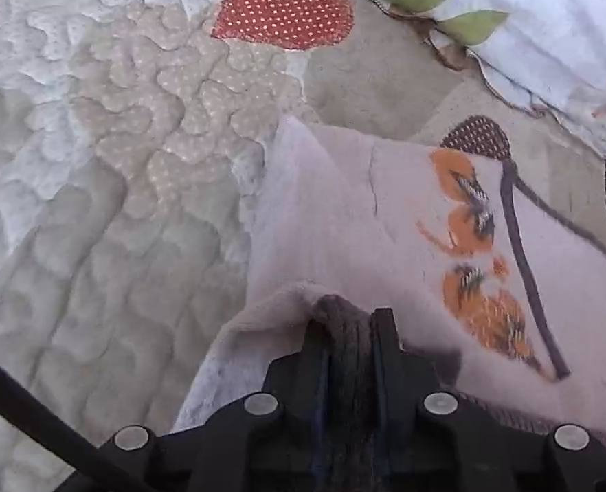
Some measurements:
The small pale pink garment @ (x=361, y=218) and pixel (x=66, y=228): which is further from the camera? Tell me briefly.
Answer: The small pale pink garment @ (x=361, y=218) lies farther out.
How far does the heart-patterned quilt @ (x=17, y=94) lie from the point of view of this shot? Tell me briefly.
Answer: The depth is 14.7 cm.
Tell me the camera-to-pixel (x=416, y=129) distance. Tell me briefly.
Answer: 23.6 cm.
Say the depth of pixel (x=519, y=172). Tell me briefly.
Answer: Estimated at 26.0 cm.
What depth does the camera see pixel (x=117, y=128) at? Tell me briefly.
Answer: 16.5 cm from the camera.
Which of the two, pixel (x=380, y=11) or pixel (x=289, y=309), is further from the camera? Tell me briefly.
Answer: Pixel (x=380, y=11) is further.
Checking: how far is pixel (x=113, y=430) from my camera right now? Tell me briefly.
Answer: The depth is 13.1 cm.
